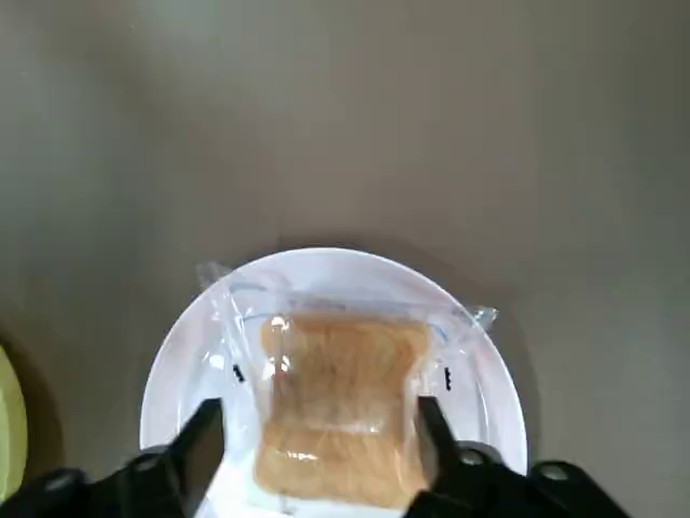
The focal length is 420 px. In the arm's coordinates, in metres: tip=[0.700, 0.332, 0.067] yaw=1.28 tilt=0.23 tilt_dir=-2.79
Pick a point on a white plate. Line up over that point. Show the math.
White plate: at (180, 378)
Going straight down, the gripper lands at: (338, 385)
Offset right in the image ≈ -0.088 m
Offset up in the image ≈ -0.002 m
Image right, in the arm's axes = (cos(yaw), sin(yaw)) = (cos(1.28), sin(1.28)) = (0.287, 0.958)
Image up, in the arm's axes = (-sin(yaw), cos(yaw)) = (-0.958, 0.287)
Move = offset right × image right + offset up × image up = -0.088 × (0.287, 0.958) + (-0.002) × (-0.958, 0.287) = (-0.023, -0.085) m
Target = tip + move = (0.700, 0.332) + (-0.023, -0.085) = (0.677, 0.247) m
Length of the move = √((-0.023)² + (-0.085)²) = 0.088 m
Lined up before the move (within 0.02 m)? 0.088 ≥ 0.02, so no
